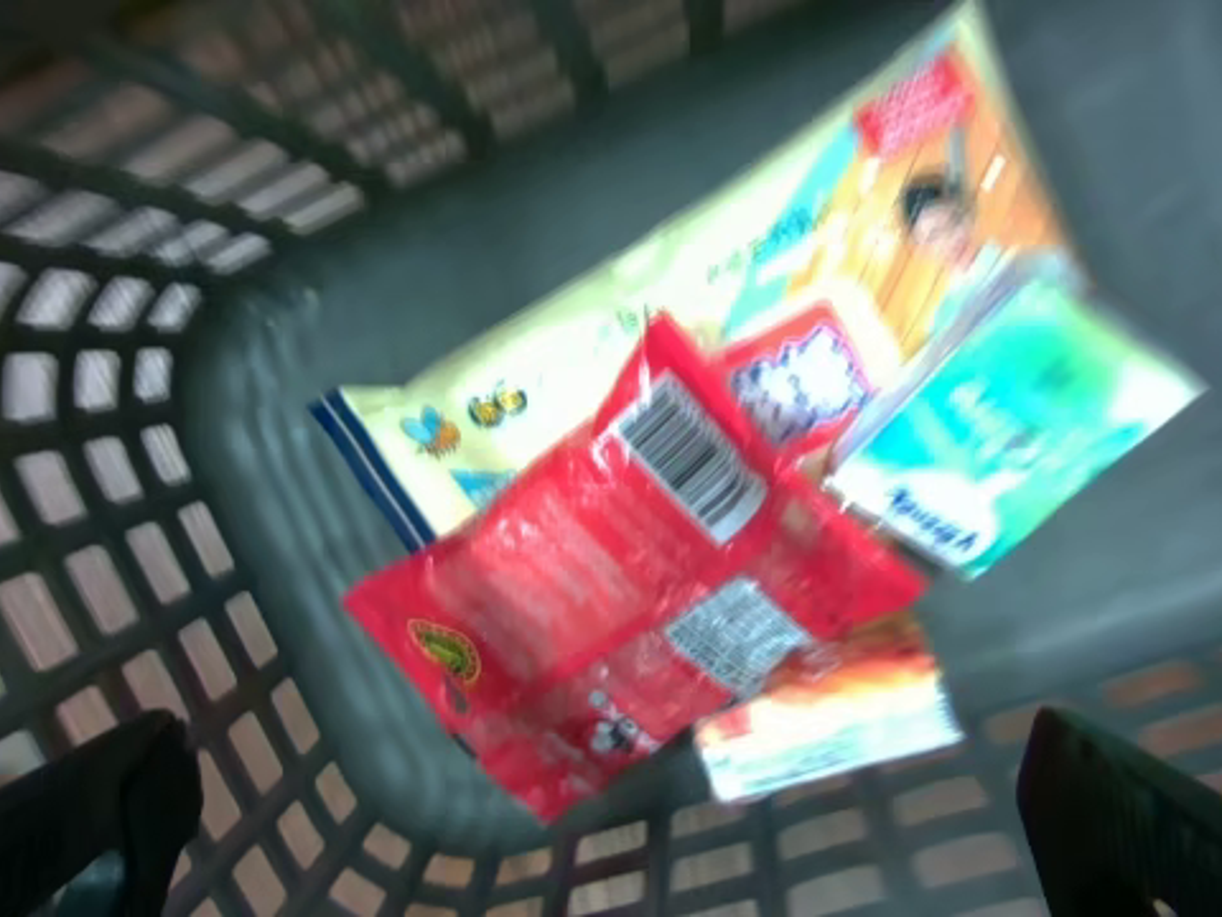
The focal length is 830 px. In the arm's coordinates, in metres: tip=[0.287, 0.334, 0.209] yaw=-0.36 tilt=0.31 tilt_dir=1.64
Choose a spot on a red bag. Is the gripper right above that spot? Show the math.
Red bag: at (663, 561)
Where the gripper would land: (673, 501)
Error right in the image ~ -0.003 m
Error up in the image ~ -0.017 m
Image right, in the arm's axes = (cos(yaw), sin(yaw)) = (cos(-0.36), sin(-0.36)) = (0.936, -0.352)
Image up, in the arm's axes = (-sin(yaw), cos(yaw)) = (0.352, 0.936)
Move = error right * image right + error up * image up = -0.003 * (0.936, -0.352) + (-0.017) * (0.352, 0.936) = (-0.009, -0.015) m
Goal = tip + move = (0.287, 0.334) + (-0.009, -0.015) = (0.278, 0.319) m
Distance to move = sqrt((-0.009)**2 + (-0.015)**2) = 0.017 m
Lined up (within 0.02 m)? 0.017 < 0.02, so yes
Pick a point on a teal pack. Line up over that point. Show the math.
Teal pack: at (1047, 396)
Where the gripper would land: (673, 501)
Error right in the image ~ 0.092 m
Error up in the image ~ 0.031 m
Image right, in the arm's axes = (cos(yaw), sin(yaw)) = (cos(-0.36), sin(-0.36)) = (0.936, -0.352)
Image up, in the arm's axes = (-sin(yaw), cos(yaw)) = (0.352, 0.936)
Move = error right * image right + error up * image up = 0.092 * (0.936, -0.352) + 0.031 * (0.352, 0.936) = (0.097, -0.003) m
Goal = tip + move = (0.287, 0.334) + (0.097, -0.003) = (0.384, 0.331) m
Distance to move = sqrt(0.097**2 + (-0.003)**2) = 0.097 m
Already lined up (within 0.02 m)? 0.097 >= 0.02, so no
